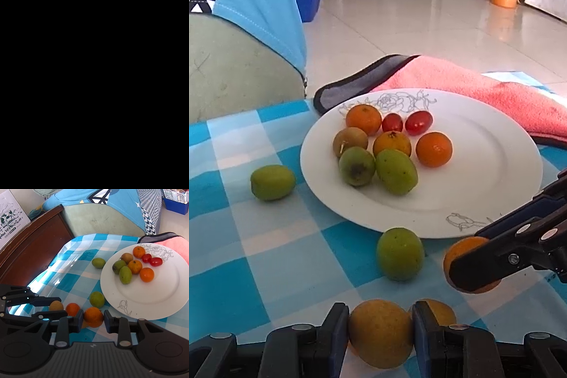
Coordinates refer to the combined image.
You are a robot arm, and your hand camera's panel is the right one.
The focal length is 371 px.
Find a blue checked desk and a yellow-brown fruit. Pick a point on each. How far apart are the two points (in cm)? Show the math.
Blue checked desk: at (209, 266), depth: about 23.6 cm
Yellow-brown fruit: at (380, 340), depth: about 13.9 cm
Difference in the image plane: about 12.1 cm
Depth difference = 23.6 - 13.9 = 9.7 cm
Distance = sqrt(difference in the image plane^2 + depth difference^2) = sqrt(12.1^2 + 9.7^2) = 15.5 cm
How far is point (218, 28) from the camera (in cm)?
30.4
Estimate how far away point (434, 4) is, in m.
1.92
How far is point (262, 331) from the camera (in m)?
0.20
